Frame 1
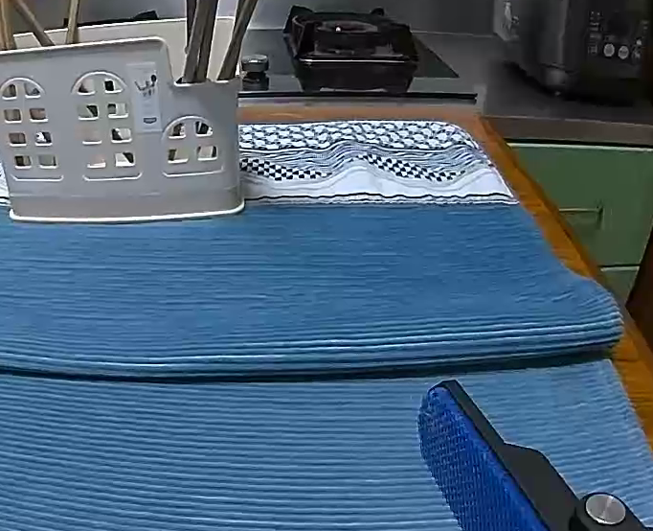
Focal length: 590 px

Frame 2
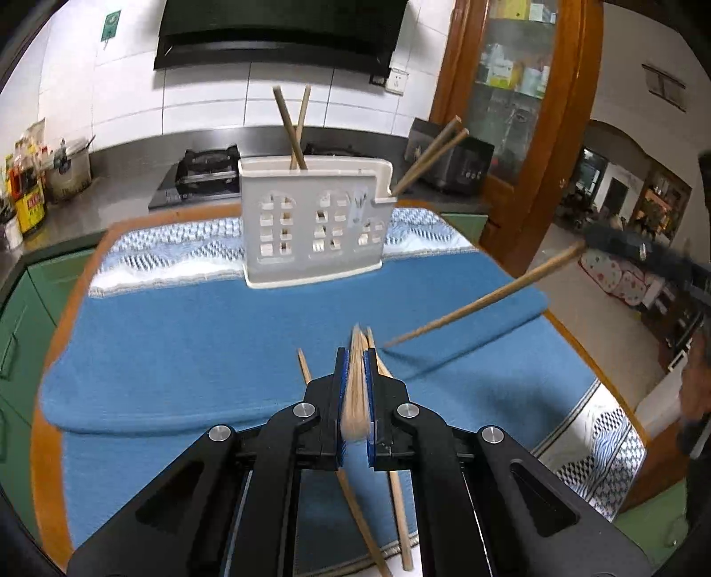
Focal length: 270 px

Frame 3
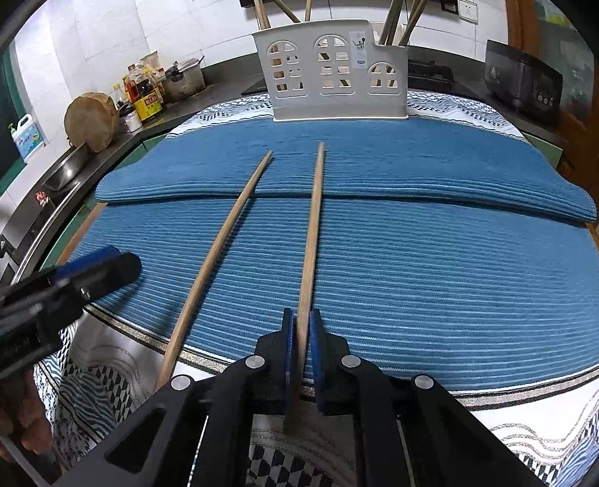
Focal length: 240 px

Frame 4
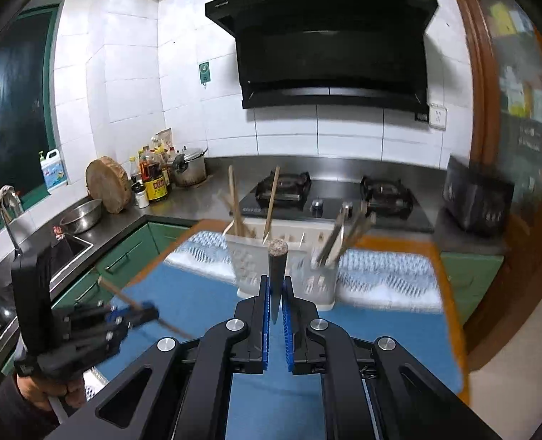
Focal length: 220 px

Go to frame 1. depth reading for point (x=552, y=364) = 0.34 metres.
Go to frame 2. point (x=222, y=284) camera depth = 0.31 metres.
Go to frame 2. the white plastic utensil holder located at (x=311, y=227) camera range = 0.30 metres.
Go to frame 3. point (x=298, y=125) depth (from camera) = 0.29 metres.
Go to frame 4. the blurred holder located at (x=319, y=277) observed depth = 0.34 metres.
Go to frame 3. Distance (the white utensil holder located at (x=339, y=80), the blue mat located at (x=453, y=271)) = 0.26 metres.
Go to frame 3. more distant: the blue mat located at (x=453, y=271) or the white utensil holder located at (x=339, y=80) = The white utensil holder.
